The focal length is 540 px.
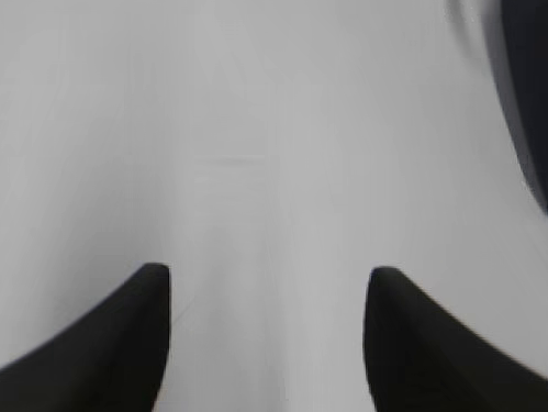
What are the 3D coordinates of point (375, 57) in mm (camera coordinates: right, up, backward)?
(81, 119, -431)

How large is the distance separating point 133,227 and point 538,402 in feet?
1.033

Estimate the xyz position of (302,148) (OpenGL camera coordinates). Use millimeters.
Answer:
(21, 42, -393)

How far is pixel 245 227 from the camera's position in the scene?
1.200ft

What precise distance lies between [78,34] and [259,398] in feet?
0.984

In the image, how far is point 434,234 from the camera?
374 millimetres

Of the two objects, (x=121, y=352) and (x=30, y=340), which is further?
(x=30, y=340)

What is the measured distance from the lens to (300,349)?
33.8 centimetres

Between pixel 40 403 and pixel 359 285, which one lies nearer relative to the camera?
pixel 40 403

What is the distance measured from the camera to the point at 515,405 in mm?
69

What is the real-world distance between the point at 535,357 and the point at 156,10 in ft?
1.220

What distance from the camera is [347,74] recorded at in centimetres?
42.3

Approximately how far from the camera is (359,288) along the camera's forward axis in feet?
1.167

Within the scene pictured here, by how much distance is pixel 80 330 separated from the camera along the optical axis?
0.086 m

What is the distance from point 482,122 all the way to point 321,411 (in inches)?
9.58

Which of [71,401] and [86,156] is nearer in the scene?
[71,401]

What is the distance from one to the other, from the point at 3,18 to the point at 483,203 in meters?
0.387

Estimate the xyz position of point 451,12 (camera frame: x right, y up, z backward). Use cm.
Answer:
(15.0, 16.3, -45.7)

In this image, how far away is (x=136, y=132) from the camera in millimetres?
387

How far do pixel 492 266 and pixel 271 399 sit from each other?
171 mm

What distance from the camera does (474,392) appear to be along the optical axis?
73 millimetres
